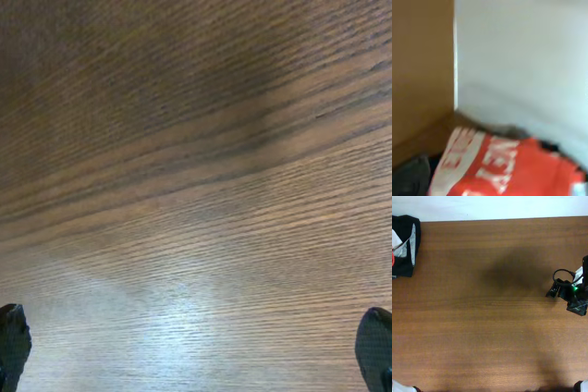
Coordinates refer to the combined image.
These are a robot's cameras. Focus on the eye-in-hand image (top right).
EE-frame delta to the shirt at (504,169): Left by 0.018 meters, down by 0.151 meters, forward by 0.131 meters
